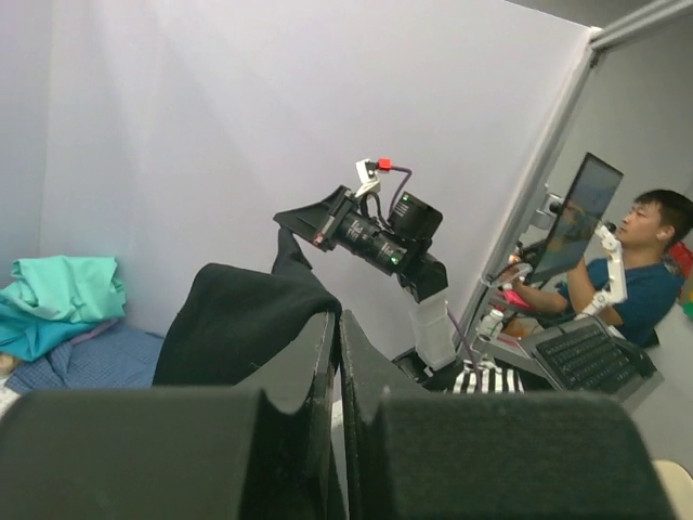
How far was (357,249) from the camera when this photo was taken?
24.95 inches

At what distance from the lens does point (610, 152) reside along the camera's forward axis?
2.250 m

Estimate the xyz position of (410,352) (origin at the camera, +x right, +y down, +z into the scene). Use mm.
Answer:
(141, 172, 823)

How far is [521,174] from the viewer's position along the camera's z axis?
836 millimetres

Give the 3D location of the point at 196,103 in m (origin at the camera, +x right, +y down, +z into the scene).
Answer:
(-0.298, -0.338, 0.890)

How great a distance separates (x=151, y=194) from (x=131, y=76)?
0.252 m

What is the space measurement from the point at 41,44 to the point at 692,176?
281.8cm

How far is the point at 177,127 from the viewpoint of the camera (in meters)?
0.912

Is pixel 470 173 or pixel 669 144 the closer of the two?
pixel 470 173

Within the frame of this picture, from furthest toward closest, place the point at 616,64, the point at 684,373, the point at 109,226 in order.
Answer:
the point at 616,64
the point at 684,373
the point at 109,226

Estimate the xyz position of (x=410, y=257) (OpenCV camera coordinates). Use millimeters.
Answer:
(108, -10, 631)

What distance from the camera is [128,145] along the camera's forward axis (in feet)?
3.100

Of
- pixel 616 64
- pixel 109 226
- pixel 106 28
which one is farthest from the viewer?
pixel 616 64

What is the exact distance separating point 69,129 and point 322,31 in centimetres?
61.5

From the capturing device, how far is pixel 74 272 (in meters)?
0.987

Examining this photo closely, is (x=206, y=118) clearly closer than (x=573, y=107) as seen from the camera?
No

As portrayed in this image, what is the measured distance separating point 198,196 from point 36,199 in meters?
0.413

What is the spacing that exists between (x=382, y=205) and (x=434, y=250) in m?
0.159

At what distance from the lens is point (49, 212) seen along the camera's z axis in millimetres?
1033

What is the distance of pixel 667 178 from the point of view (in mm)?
2230

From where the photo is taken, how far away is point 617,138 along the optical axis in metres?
2.224

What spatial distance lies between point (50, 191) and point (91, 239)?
0.148 meters

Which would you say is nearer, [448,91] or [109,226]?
[448,91]
